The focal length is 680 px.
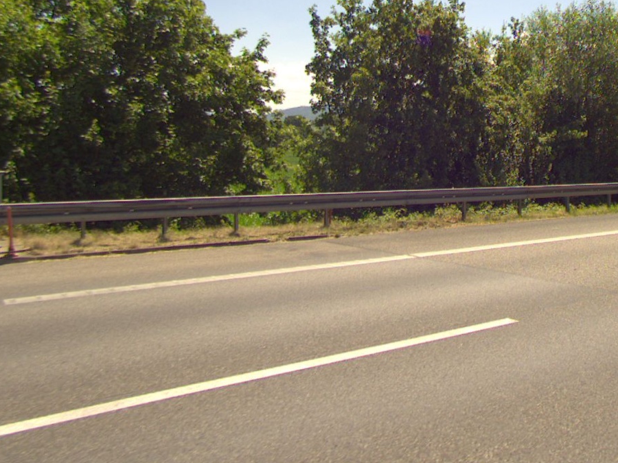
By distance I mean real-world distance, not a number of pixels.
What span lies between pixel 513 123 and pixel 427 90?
5616 mm

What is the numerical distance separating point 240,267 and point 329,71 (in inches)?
489

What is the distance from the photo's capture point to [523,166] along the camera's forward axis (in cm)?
2149

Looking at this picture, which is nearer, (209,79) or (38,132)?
(38,132)

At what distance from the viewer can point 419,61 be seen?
65.2ft

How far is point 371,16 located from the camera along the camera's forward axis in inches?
869

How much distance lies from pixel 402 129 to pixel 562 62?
789cm

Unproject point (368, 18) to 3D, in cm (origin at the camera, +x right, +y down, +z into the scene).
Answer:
(195, -674, 2191)

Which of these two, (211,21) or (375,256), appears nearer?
(375,256)

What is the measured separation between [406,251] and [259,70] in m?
10.1

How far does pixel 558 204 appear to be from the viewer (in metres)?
19.6

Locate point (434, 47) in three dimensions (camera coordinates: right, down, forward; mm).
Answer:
(3873, -5469, 20397)

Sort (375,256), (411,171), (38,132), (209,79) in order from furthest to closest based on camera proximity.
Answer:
(411,171)
(209,79)
(38,132)
(375,256)

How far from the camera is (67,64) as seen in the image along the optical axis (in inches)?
634

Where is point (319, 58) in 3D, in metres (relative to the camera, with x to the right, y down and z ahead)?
(0.32, -4.98, 20.21)

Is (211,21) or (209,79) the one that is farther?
(211,21)

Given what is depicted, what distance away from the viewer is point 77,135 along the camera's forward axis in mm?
15296

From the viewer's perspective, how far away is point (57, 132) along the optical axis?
1514 centimetres

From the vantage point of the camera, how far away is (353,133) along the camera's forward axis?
19177 millimetres

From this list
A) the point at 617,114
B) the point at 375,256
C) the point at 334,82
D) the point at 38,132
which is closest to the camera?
the point at 375,256

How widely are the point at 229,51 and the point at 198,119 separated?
8.50 feet

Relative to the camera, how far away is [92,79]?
15433 mm

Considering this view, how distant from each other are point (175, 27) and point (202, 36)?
1595 mm
